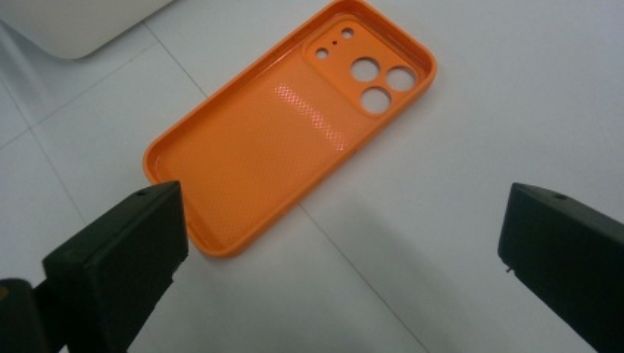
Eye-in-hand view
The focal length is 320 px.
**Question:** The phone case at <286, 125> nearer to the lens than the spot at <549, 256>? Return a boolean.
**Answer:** False

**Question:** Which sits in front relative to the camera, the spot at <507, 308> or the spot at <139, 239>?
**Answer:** The spot at <139, 239> is closer to the camera.

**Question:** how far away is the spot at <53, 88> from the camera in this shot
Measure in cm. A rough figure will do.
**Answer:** I'd estimate 20 centimetres.

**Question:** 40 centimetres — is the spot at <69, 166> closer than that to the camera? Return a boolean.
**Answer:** True

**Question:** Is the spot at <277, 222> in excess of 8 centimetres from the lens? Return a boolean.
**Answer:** True

